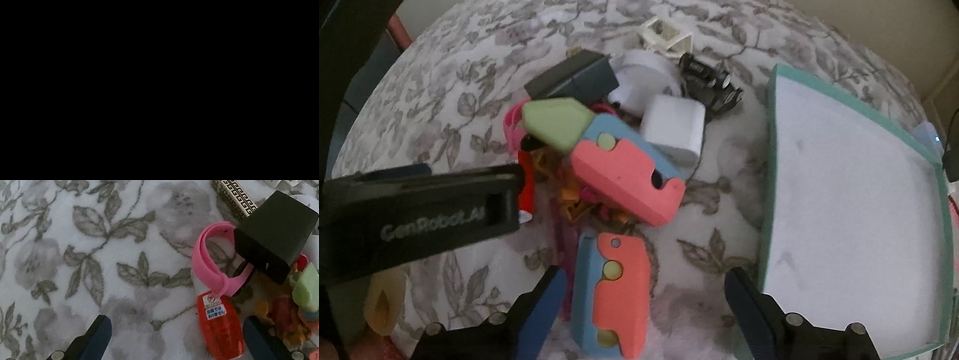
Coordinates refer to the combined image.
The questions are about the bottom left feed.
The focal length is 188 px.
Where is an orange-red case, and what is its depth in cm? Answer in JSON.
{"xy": [220, 329], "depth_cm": 10.8}
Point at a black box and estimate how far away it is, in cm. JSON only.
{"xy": [277, 232], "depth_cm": 10.1}
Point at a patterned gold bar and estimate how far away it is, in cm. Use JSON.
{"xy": [234, 192], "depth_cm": 14.5}
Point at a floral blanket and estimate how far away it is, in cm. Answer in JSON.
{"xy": [61, 228], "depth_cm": 15.0}
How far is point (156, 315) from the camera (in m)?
0.123
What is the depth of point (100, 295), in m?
0.128
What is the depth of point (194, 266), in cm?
12.4
